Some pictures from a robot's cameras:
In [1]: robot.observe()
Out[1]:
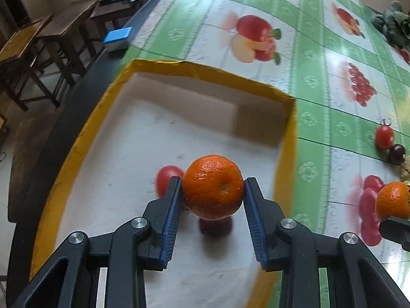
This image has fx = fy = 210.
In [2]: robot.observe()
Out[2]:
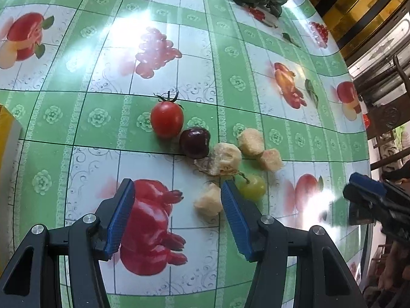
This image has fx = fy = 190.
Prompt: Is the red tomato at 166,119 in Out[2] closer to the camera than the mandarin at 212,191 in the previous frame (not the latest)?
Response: No

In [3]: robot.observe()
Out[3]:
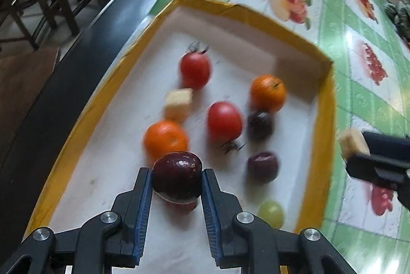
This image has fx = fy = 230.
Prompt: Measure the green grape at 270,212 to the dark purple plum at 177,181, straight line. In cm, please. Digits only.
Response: 9.7

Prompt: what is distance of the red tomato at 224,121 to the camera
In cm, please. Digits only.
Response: 17.3

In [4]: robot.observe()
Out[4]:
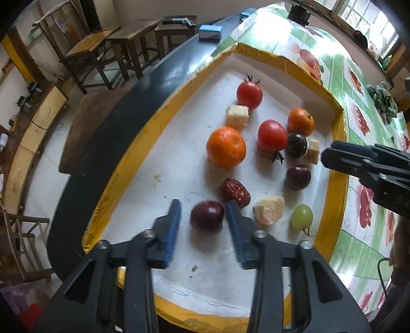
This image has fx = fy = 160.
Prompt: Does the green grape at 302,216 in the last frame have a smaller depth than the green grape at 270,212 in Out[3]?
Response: Yes

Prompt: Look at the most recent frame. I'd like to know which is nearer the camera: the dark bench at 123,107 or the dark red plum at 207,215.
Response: dark red plum

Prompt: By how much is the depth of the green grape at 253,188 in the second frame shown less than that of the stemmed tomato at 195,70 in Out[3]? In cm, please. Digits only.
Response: 3.1

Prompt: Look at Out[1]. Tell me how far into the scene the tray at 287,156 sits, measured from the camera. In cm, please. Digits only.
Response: 18.3

